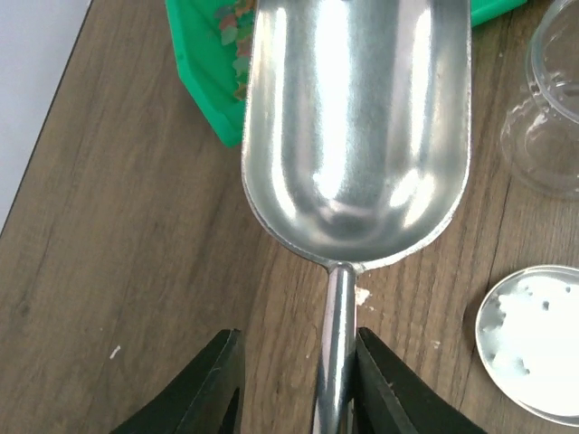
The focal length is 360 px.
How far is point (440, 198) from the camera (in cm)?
10.2
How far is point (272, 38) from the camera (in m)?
0.115
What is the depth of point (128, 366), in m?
0.318
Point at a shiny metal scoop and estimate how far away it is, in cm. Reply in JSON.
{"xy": [356, 137], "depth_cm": 11.1}
